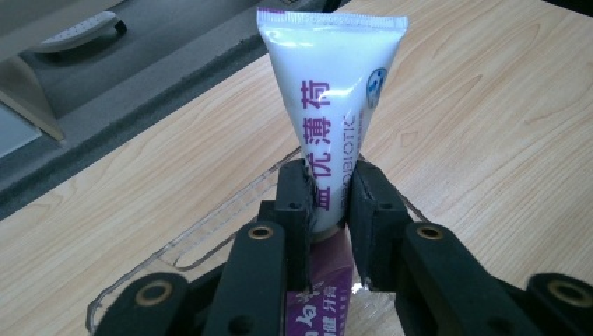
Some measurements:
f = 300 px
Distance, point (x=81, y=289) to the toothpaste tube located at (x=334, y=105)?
25 cm.

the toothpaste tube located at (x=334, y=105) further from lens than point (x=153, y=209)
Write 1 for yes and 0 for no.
0

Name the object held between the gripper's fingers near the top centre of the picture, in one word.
Tube

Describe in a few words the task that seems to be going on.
Gripping a toothpaste tube over a clear tray

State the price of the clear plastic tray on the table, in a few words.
Can't tell from the photo

